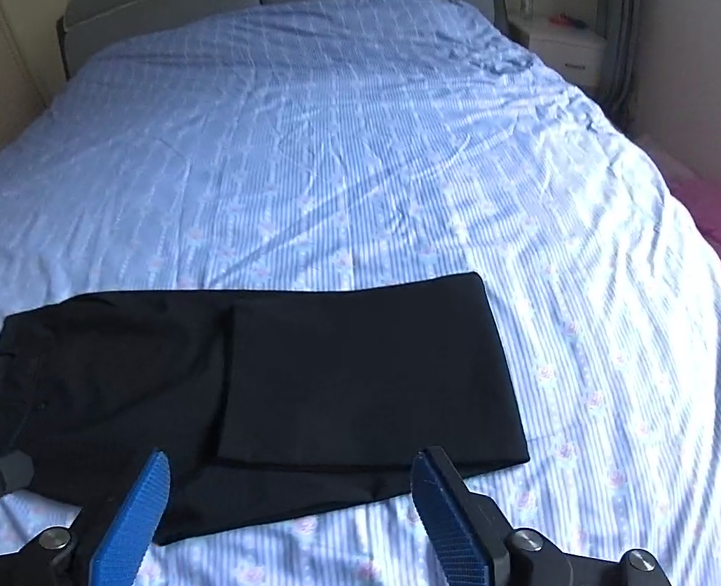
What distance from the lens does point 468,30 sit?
3.824 ft

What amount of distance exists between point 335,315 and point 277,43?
1.017 meters

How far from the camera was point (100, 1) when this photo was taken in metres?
1.295

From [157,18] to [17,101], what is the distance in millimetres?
1017

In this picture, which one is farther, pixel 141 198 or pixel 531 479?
pixel 141 198

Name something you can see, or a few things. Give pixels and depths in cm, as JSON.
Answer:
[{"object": "striped blue bedsheet", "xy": [319, 147], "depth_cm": 70.5}]

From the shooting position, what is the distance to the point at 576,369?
422 mm

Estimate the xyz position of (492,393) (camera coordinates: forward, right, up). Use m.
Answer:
(0.399, 0.130, -0.094)

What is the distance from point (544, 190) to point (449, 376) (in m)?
0.370

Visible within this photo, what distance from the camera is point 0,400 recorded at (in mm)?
391

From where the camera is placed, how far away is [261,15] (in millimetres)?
1225

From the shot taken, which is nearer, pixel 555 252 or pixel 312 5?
pixel 555 252

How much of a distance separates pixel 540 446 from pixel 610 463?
0.082 metres

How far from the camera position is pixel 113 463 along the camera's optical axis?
351 millimetres

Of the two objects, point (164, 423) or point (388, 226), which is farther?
point (388, 226)

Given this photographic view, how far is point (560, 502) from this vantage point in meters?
0.334

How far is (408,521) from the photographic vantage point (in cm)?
33.7

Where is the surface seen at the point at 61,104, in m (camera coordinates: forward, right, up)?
(1.141, -1.004, 0.699)
